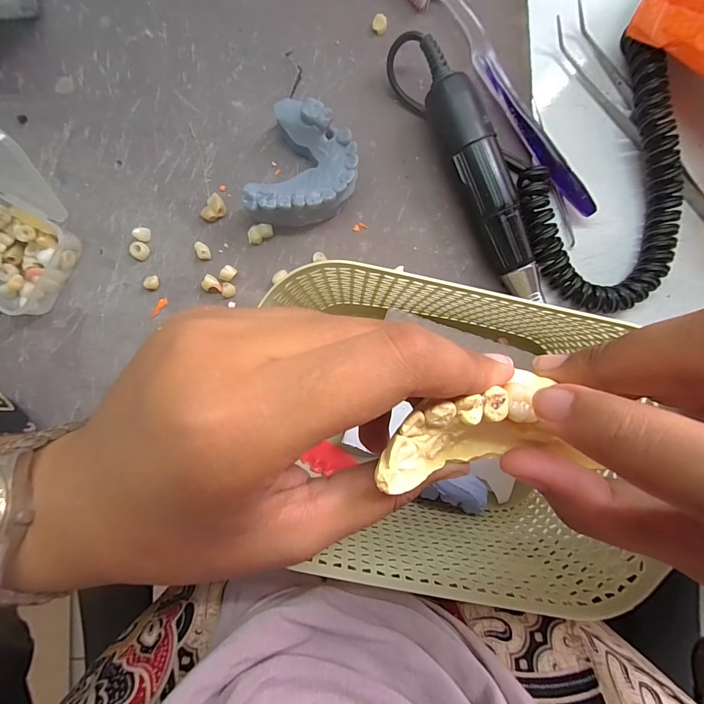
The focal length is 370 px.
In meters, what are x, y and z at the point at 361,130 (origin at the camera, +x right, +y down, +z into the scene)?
(0.006, -0.131, 0.213)

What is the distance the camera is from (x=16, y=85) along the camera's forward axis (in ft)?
0.69

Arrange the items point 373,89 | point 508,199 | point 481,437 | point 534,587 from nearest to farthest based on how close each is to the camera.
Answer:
1. point 481,437
2. point 534,587
3. point 508,199
4. point 373,89

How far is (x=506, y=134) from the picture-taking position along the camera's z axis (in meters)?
0.21

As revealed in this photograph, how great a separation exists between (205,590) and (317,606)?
7.8cm

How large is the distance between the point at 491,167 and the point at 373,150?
69 mm

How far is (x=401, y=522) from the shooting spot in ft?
0.61

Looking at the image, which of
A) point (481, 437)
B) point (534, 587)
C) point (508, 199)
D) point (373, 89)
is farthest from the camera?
point (373, 89)

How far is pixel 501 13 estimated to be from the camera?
20.8 centimetres

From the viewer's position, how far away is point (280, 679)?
5.40 inches

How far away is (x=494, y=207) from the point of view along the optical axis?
0.19 metres

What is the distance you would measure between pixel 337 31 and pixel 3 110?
0.656 ft

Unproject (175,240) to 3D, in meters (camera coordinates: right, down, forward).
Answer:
(-0.103, -0.066, 0.214)

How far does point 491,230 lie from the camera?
19.7 centimetres

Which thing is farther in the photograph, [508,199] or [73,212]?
[73,212]

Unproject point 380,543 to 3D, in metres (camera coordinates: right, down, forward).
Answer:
(0.013, 0.084, 0.163)

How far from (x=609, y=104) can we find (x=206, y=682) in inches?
13.36

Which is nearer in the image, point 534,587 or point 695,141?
point 534,587

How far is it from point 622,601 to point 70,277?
12.19 inches

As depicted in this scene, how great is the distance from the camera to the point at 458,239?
0.22 m

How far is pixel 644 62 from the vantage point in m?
0.20

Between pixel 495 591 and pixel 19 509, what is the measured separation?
0.16 metres

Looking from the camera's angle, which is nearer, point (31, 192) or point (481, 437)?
point (481, 437)
